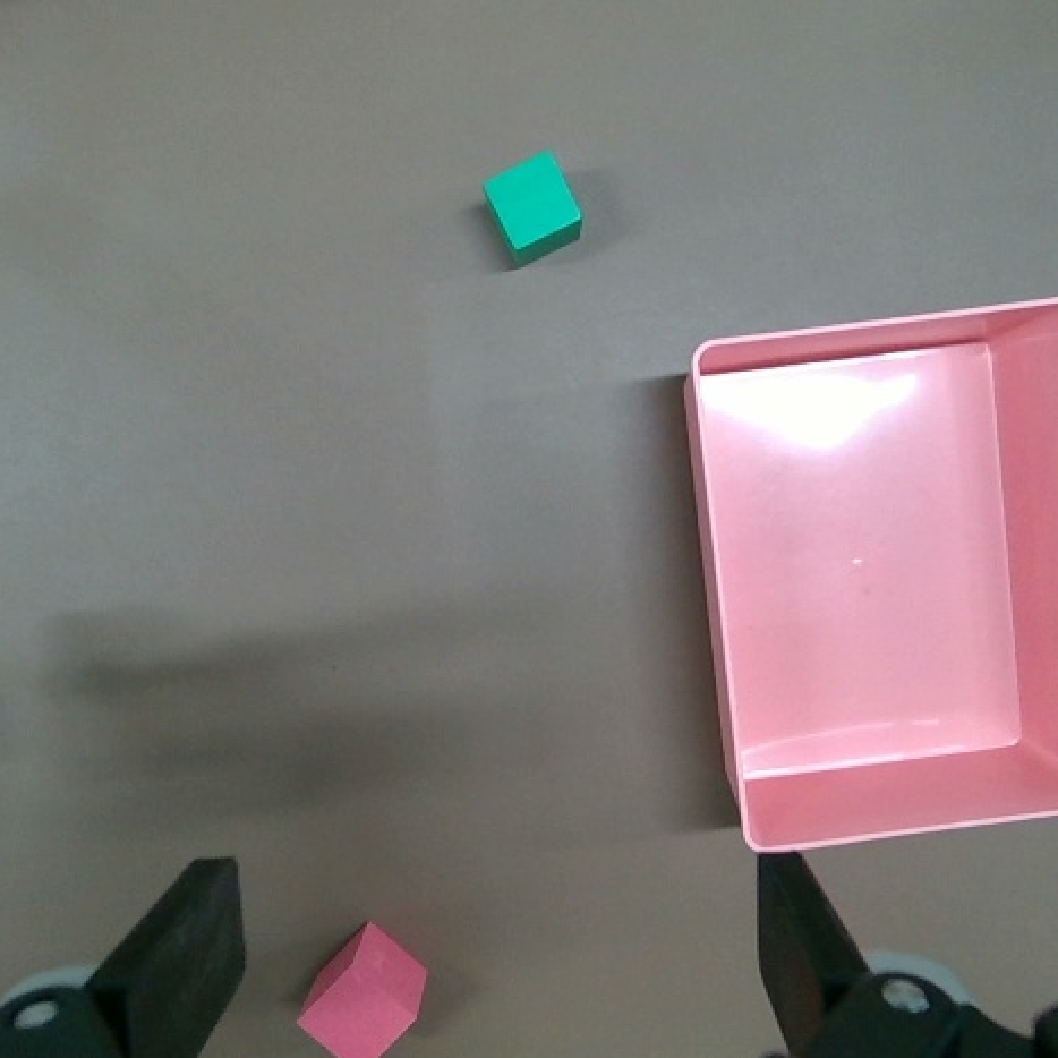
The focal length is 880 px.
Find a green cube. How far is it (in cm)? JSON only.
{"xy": [531, 198], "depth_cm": 57.0}
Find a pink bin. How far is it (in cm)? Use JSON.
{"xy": [898, 481], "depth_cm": 63.3}
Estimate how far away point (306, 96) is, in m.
0.610
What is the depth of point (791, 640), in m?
0.643
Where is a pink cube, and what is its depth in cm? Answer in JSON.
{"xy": [363, 1002], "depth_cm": 59.5}
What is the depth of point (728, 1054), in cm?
67.1
